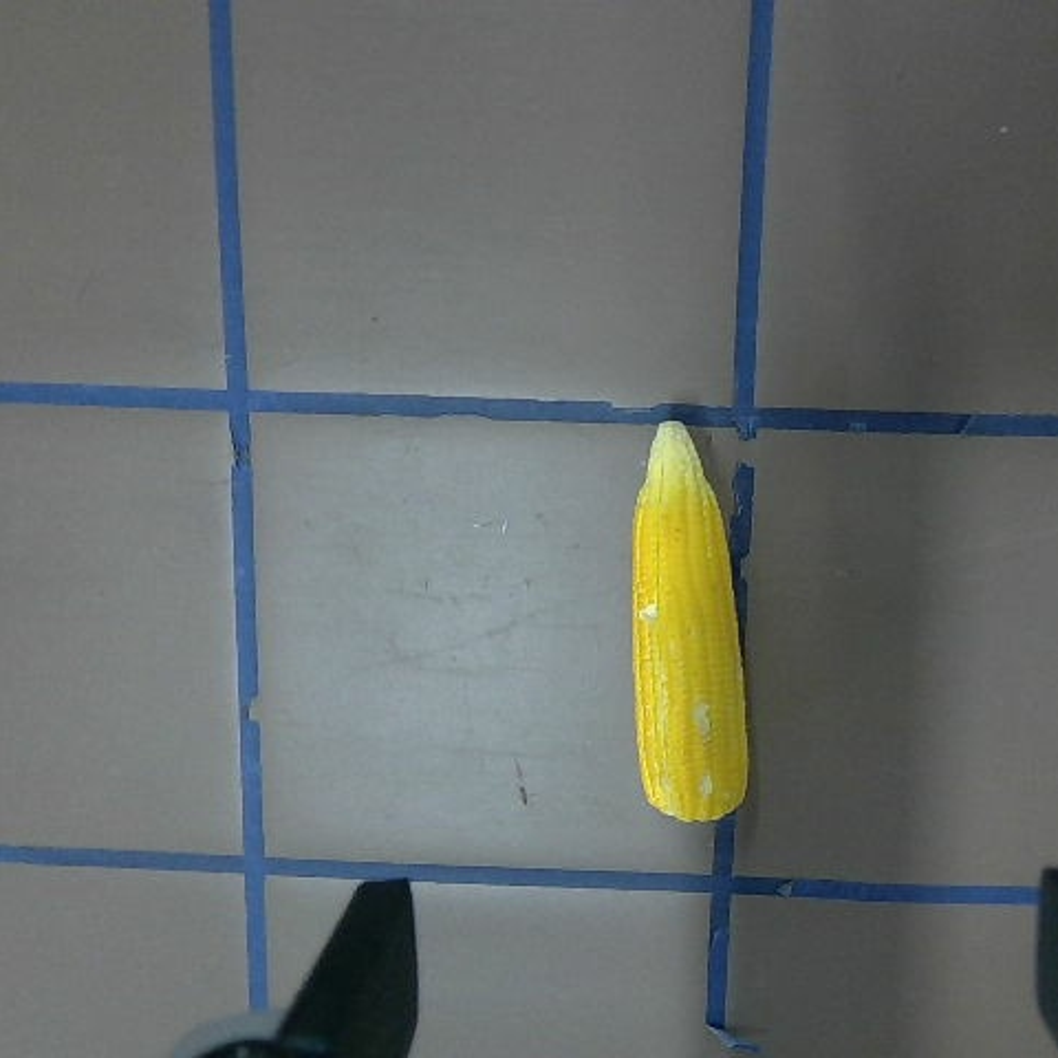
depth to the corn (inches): 17.7
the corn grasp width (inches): 1.8
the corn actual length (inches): 7.1
